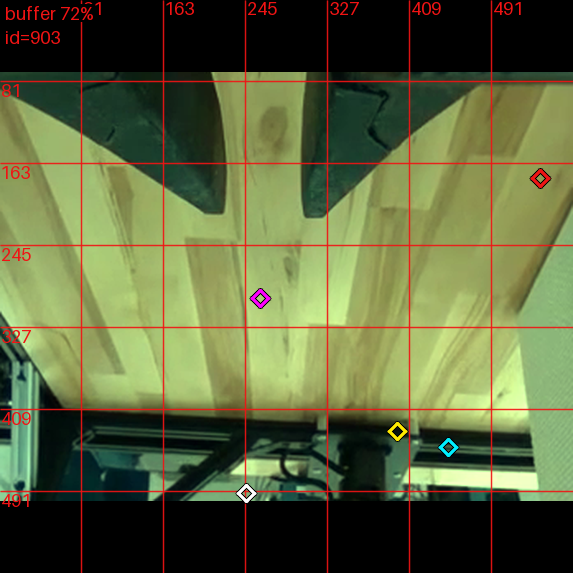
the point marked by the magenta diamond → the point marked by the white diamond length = 289.0 cm.
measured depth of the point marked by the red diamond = 34.9 cm.
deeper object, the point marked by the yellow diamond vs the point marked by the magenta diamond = The point marked by the yellow diamond.
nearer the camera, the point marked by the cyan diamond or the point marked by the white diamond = The point marked by the cyan diamond.
